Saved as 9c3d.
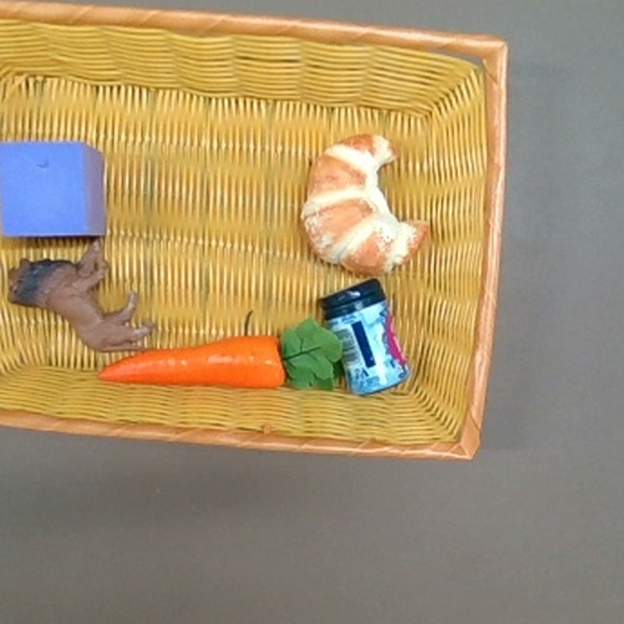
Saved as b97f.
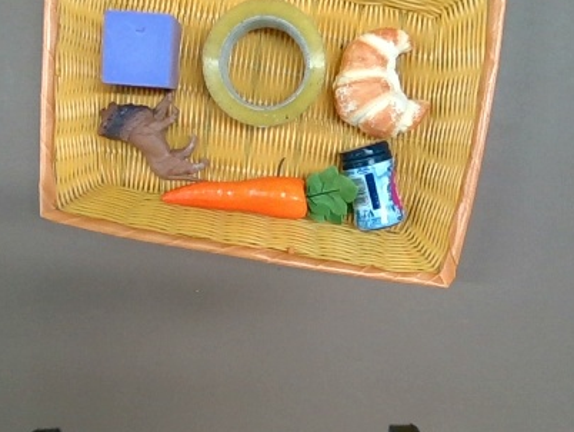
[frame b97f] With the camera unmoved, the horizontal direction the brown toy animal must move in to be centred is right.
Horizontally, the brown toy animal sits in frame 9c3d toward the left.
